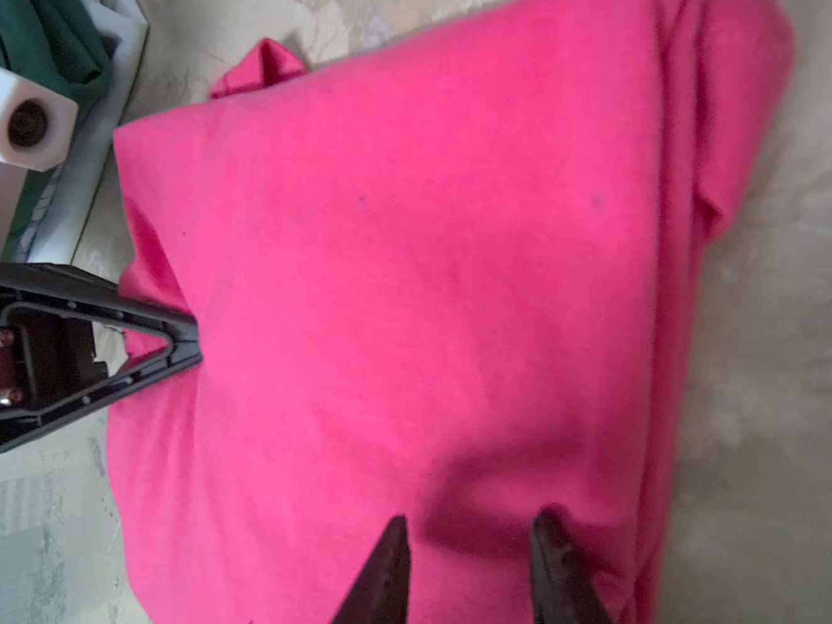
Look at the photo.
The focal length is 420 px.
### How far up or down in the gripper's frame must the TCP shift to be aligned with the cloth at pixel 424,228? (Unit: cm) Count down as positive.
-5.8

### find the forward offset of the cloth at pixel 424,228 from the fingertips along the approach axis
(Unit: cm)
3.7

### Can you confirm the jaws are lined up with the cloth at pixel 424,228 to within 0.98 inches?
No.

